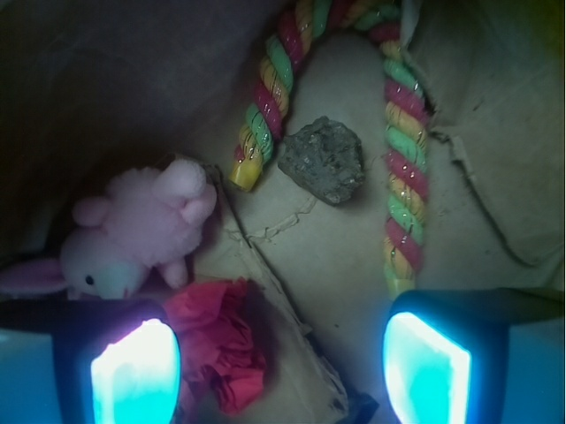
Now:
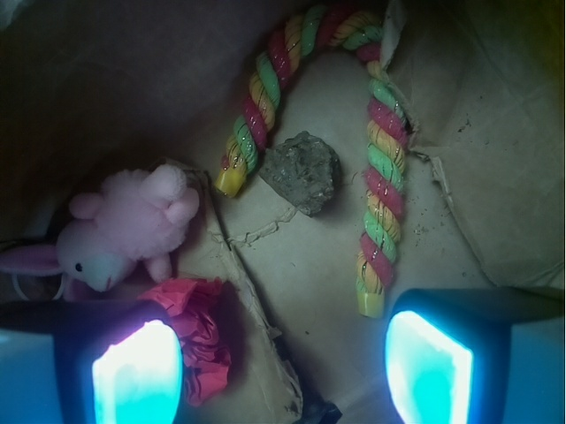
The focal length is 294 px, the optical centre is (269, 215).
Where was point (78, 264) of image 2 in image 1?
[88, 277]
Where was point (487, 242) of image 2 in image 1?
[510, 218]
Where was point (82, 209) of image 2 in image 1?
[88, 215]
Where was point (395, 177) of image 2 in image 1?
[420, 158]
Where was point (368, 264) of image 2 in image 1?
[397, 250]
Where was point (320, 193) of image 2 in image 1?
[351, 180]
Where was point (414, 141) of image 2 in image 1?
[435, 121]
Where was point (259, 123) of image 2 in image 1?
[274, 110]
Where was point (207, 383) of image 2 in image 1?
[241, 390]
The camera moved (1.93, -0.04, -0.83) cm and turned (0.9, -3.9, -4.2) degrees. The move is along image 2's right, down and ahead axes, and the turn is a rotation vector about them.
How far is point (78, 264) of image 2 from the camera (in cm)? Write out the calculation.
Same point in image 1: (88, 277)
Lens distortion: too large to triangulate
Depth ~ 13.1 cm
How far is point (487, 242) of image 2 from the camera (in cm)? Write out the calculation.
Same point in image 1: (510, 218)
Lens distortion: too large to triangulate
Depth ~ 12.7 cm
